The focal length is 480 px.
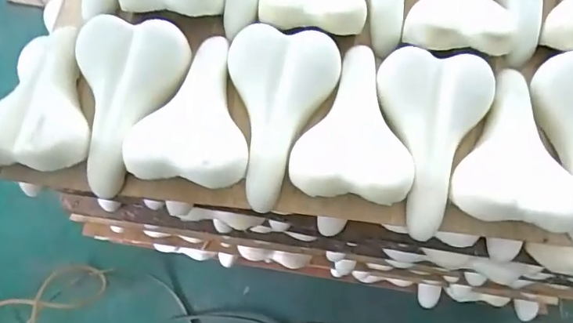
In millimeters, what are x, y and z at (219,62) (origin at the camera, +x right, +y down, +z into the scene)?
(-100, -148, 709)

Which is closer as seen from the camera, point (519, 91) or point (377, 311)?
point (519, 91)

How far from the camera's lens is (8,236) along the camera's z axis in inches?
54.62

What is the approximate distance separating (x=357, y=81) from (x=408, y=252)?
1.045 feet

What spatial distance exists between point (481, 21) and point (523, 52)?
0.275ft

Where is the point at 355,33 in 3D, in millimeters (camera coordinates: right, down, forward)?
(109, -202, 750)

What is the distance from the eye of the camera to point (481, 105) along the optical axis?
2.217ft

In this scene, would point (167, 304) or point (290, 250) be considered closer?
point (290, 250)

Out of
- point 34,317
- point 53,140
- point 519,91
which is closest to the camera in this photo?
point 53,140

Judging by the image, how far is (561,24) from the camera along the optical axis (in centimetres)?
73.4

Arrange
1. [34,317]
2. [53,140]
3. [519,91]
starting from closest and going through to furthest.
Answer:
[53,140], [519,91], [34,317]

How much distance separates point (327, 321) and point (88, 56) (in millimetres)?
968

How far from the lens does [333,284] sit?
1345 mm

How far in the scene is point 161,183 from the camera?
66.3 cm

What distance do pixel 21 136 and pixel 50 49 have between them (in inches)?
6.24

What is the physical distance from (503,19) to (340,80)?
0.935 ft

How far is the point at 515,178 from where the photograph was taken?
0.638 meters

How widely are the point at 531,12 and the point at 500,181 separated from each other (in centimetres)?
30.5

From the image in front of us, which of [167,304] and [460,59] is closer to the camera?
[460,59]

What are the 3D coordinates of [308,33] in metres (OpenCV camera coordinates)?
(0.031, -0.186, 0.690)

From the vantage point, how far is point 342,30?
74.3cm

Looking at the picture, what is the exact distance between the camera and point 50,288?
4.063 feet

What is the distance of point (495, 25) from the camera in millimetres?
742
